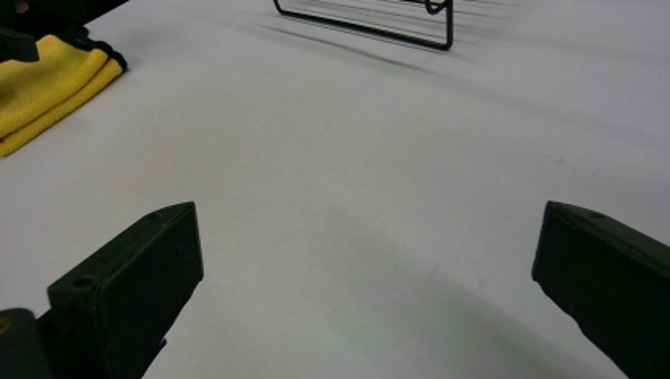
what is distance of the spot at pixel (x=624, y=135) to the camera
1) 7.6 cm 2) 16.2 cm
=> 2
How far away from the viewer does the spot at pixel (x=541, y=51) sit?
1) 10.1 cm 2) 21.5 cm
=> 2
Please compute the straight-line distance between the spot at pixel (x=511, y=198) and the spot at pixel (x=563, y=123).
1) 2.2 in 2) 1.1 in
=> 1
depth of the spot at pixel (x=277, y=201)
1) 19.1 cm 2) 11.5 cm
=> 1
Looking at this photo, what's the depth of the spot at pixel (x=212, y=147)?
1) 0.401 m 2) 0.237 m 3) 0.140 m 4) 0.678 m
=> 2
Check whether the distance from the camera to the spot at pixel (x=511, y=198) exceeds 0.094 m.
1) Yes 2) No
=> 1
